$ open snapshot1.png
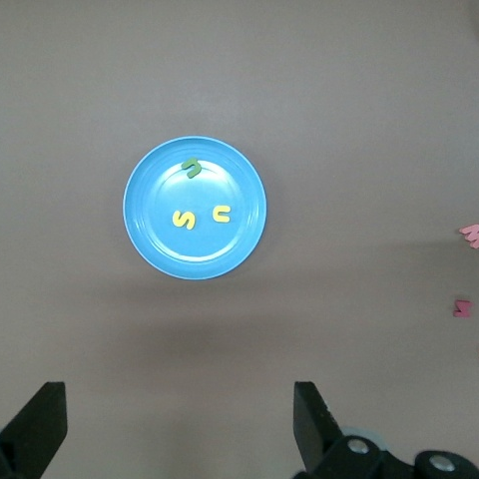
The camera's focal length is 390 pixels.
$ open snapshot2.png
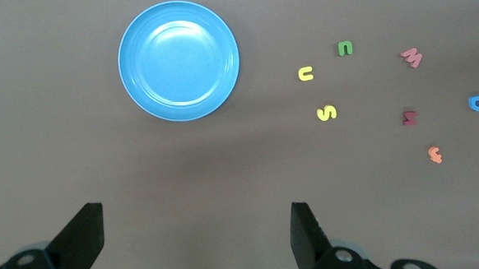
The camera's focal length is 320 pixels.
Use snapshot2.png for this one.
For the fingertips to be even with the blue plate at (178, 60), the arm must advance 38.2 cm.
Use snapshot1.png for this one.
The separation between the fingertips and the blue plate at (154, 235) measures 40.3 cm.
